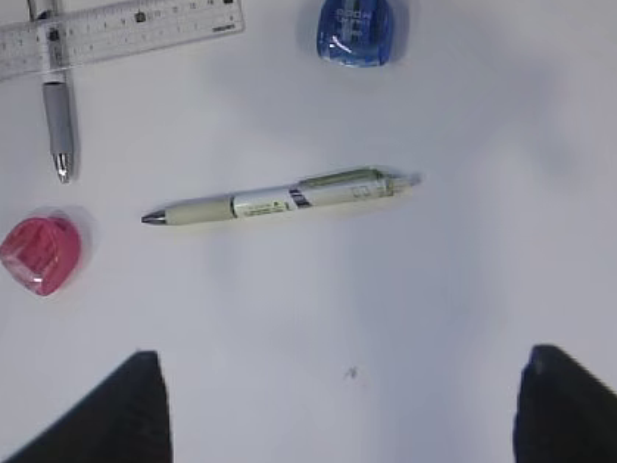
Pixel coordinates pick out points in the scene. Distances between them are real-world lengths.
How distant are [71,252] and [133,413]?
0.326m

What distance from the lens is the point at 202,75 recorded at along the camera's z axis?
394mm

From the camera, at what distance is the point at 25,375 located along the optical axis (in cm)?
42.8

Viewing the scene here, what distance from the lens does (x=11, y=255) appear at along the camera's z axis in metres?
0.407

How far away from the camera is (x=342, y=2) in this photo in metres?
0.353

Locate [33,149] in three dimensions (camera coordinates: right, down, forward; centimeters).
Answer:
(-15.7, -4.7, 42.4)

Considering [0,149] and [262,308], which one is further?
[0,149]

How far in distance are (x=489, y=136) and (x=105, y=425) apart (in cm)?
29.1

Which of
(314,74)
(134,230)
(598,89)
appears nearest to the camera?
(598,89)

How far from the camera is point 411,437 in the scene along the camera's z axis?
1.199 feet

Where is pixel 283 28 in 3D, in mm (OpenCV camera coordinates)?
(-13, -107, 382)

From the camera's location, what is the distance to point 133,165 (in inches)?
16.01

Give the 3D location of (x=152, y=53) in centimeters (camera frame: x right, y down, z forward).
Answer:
(-8.6, -9.8, 40.2)

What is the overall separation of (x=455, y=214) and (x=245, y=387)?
145 mm

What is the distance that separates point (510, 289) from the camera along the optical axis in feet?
1.149

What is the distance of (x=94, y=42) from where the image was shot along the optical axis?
16.14 inches

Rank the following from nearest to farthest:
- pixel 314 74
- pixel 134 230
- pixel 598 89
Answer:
pixel 598 89
pixel 314 74
pixel 134 230

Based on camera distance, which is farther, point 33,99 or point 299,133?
point 33,99

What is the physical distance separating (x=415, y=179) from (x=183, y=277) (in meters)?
0.138

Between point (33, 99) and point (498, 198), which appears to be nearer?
point (498, 198)

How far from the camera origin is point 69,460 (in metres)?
0.086

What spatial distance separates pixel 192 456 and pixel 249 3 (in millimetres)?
246

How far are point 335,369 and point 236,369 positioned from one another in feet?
0.180
